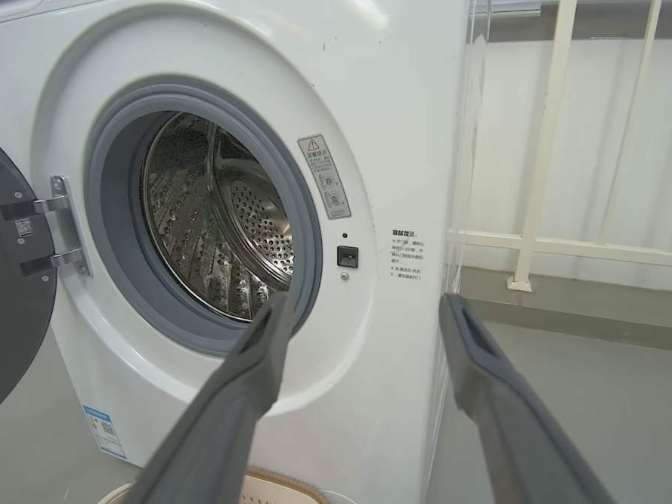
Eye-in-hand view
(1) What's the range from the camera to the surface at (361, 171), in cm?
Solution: 33.4 centimeters
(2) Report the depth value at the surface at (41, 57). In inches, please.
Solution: 17.3 inches
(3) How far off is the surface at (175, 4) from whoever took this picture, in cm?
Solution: 35.6 centimeters
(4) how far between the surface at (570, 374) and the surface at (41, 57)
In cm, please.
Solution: 118.4 centimeters
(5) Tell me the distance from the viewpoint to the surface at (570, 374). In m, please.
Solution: 0.908 meters
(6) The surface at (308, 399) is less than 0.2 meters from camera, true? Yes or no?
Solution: no
